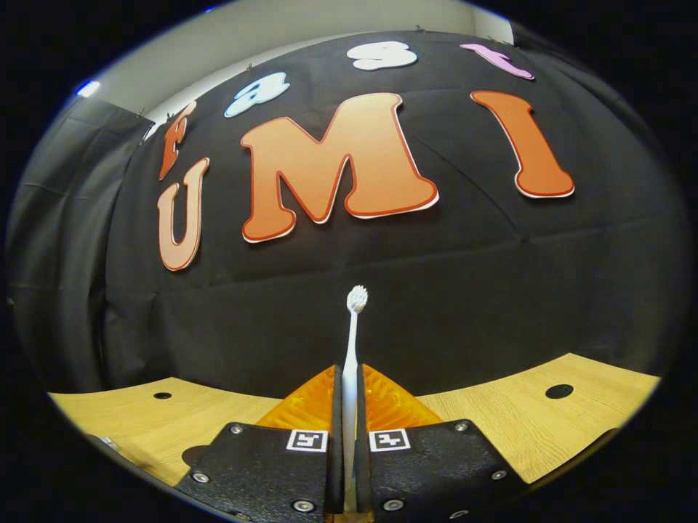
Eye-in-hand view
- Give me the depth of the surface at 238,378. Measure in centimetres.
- The camera is 43.4 centimetres from the surface at 238,378.
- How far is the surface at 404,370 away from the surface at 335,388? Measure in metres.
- I'd say 0.310 metres.
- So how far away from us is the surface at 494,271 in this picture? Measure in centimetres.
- 32.3 centimetres, roughly.
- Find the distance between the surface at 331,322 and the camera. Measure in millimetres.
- Its depth is about 385 millimetres.
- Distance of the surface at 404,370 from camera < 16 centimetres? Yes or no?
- No.
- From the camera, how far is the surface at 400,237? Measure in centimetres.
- That's 35.5 centimetres.
